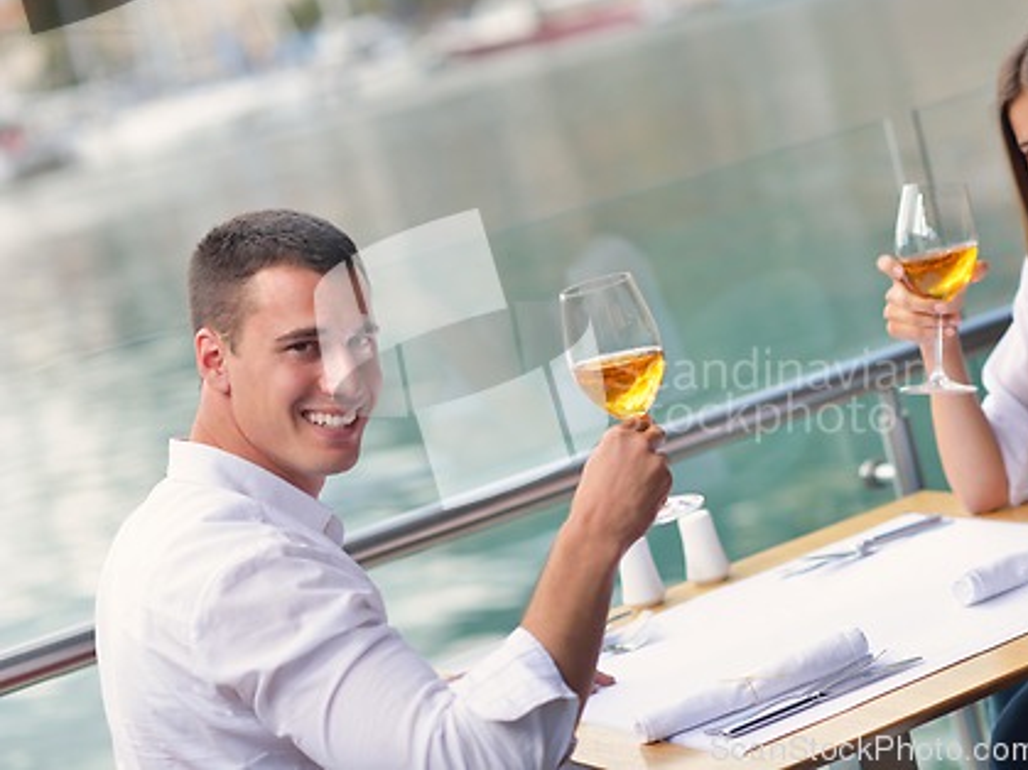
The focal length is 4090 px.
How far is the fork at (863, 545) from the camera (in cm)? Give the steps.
Edges: (786, 576), (941, 516)
Actual size ≈ 16.6 cm
Size in pixels = √((941 - 786)² + (576 - 516)²) = 166 px
Depth = focal length · actual size / size in pixels = 4090 · 16.6 / 166 = 409.0 cm
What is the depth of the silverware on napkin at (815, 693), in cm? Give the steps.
Edges: (713, 736), (911, 657)
Actual size ≈ 18.9 cm
Size in pixels = √((911 - 713)² + (736 - 657)²) = 213 px
Depth = focal length · actual size / size in pixels = 4090 · 18.9 / 213 = 362.9 cm
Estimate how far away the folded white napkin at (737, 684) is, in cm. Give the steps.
Edges: (635, 731), (866, 641)
Actual size ≈ 22.1 cm
Size in pixels = √((866 - 635)² + (731 - 641)²) = 248 px
Depth = focal length · actual size / size in pixels = 4090 · 22.1 / 248 = 364.5 cm
